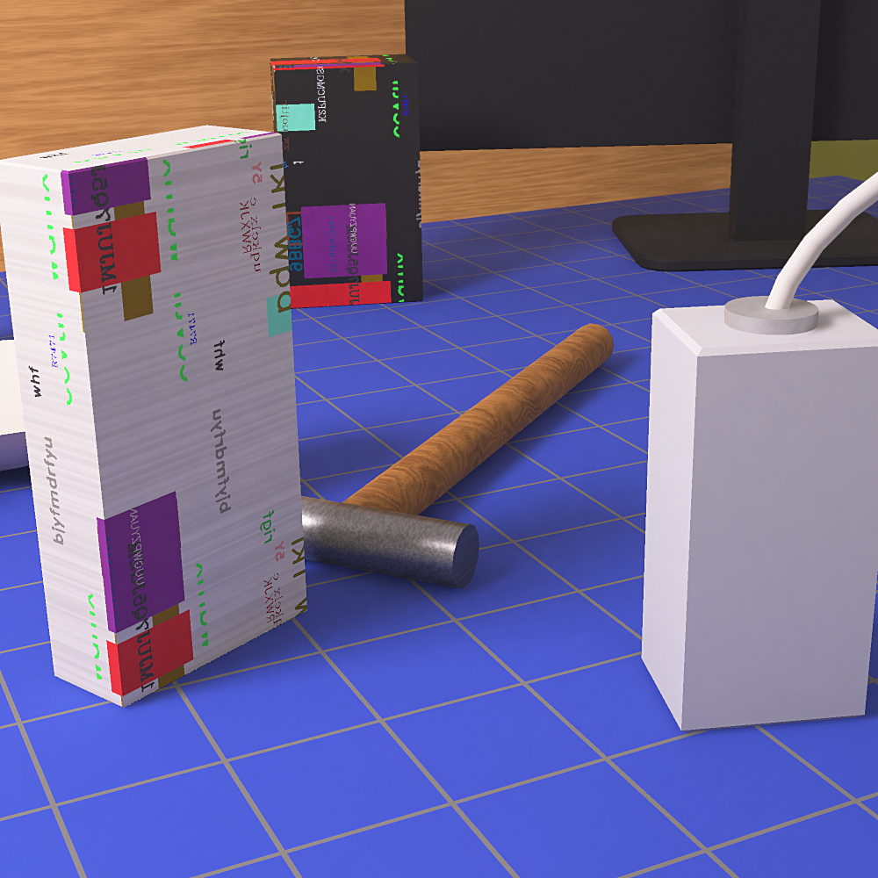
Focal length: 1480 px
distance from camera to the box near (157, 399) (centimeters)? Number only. 50.3
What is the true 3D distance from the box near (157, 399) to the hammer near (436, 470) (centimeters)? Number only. 20.0
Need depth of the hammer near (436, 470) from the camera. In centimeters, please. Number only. 67.7
